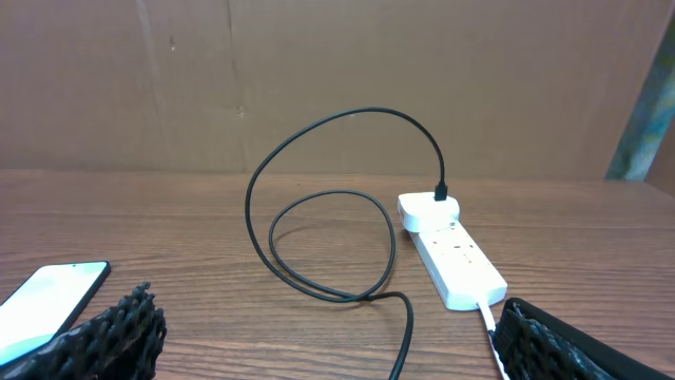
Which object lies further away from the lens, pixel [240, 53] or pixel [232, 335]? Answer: pixel [240, 53]
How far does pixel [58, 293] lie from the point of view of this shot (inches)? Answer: 13.4
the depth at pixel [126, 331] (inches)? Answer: 3.0
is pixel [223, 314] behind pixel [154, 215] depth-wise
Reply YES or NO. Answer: NO
